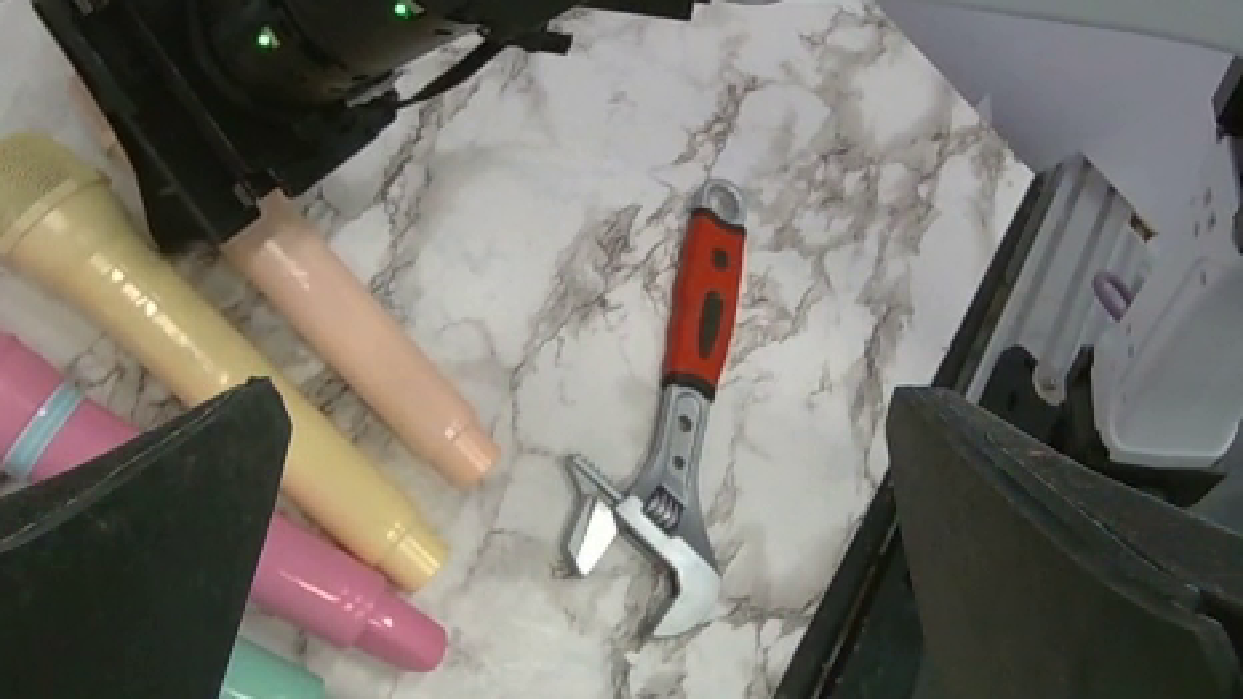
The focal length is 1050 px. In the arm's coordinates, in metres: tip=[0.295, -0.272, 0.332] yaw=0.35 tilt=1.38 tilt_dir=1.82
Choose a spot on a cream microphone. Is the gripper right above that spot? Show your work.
Cream microphone: pixel (52, 217)
Where the gripper would land: (221, 672)
Gap right in the picture ≈ -0.093 m
Gap up in the picture ≈ 0.145 m
Picture right, in the arm's axes = (cos(yaw), sin(yaw)) = (cos(0.35), sin(0.35)) = (0.939, 0.343)
Picture up, in the arm's axes = (-sin(yaw), cos(yaw)) = (-0.343, 0.939)
Move = gap right × picture right + gap up × picture up = -0.093 × (0.939, 0.343) + 0.145 × (-0.343, 0.939) = (-0.137, 0.104) m
Goal = tip + move = (0.295, -0.272) + (-0.137, 0.104) = (0.158, -0.168) m
Length of the move = √((-0.137)² + 0.104²) = 0.172 m
Lined up (within 0.02 m)? 0.172 ≥ 0.02, so no
